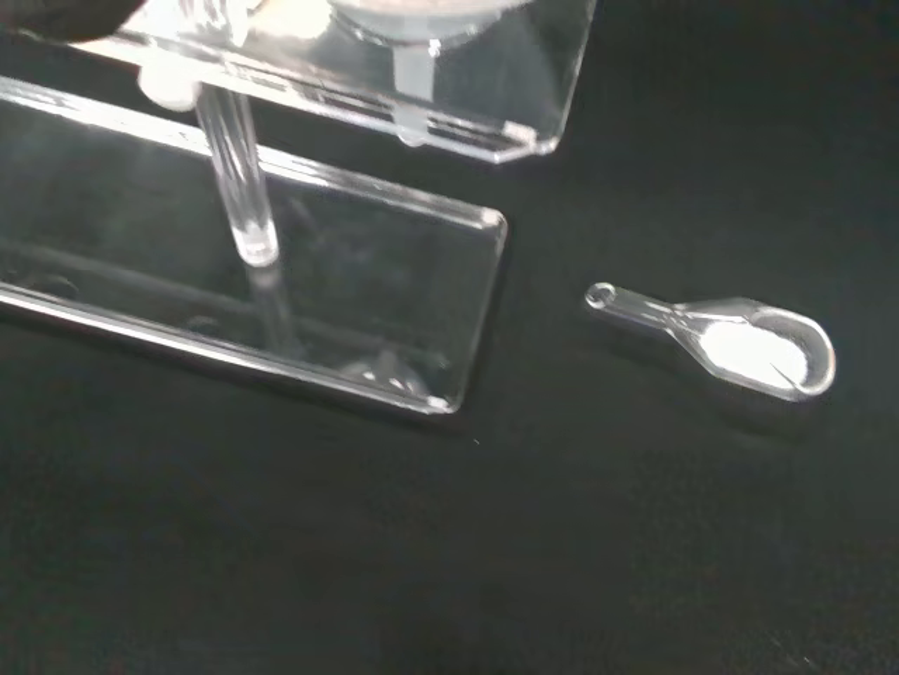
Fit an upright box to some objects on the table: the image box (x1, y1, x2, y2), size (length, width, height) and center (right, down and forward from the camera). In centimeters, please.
1. glass weighing scoop: [586, 283, 836, 402]; [10.4, 3.3, 1.8]; [11.0, 0.0, 36.5] cm

